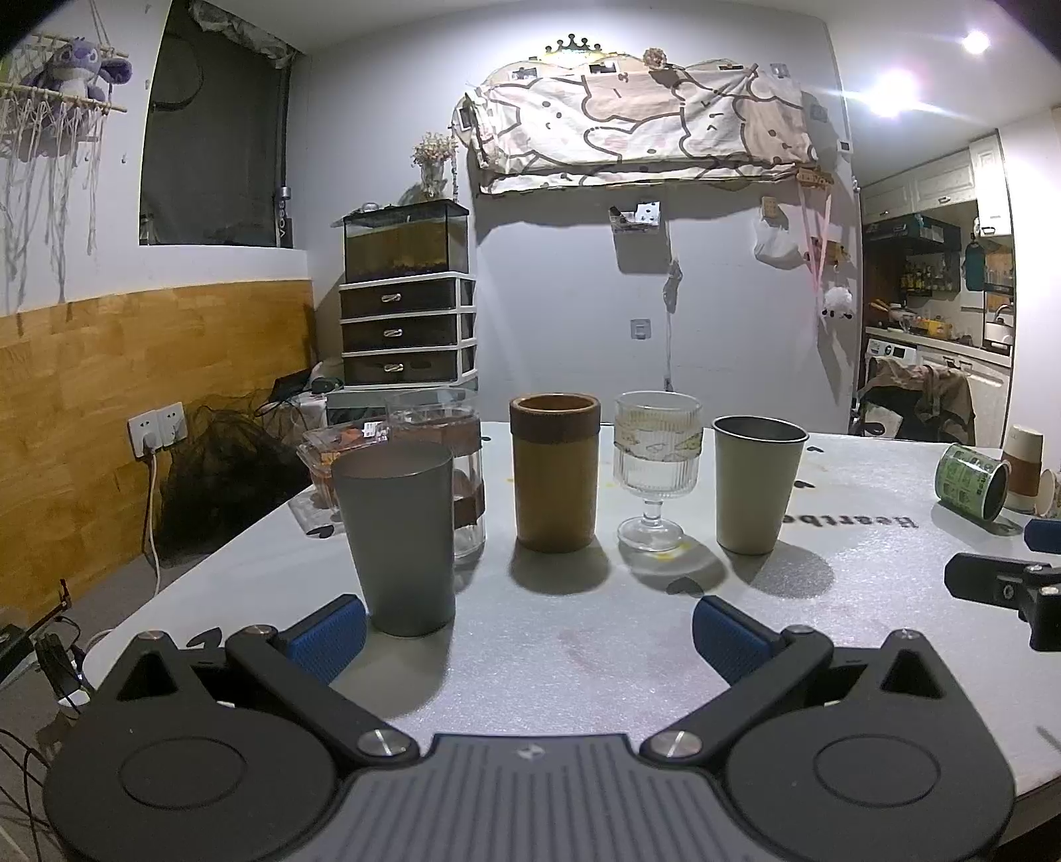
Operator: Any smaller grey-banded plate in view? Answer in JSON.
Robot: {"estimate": false}
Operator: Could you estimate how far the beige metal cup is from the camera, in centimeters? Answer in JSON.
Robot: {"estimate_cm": 35.5}
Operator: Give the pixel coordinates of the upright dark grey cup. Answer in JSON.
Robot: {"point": [401, 541]}
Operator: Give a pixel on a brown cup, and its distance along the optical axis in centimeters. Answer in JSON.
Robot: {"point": [555, 473], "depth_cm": 38.0}
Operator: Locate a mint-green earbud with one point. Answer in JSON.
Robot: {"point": null}
